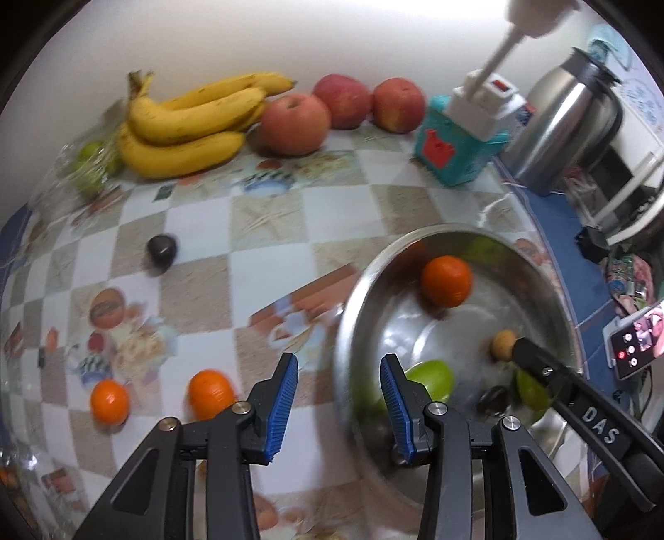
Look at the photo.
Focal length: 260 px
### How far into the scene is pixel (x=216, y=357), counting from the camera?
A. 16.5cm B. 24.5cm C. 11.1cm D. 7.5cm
A

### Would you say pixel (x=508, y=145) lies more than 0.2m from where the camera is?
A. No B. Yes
B

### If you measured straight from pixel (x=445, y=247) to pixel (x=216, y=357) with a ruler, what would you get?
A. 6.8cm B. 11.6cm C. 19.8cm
C

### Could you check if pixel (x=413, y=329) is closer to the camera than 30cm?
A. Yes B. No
A

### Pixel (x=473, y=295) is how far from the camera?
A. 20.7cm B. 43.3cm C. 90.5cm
A

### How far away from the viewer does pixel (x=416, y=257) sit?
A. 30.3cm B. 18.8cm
B

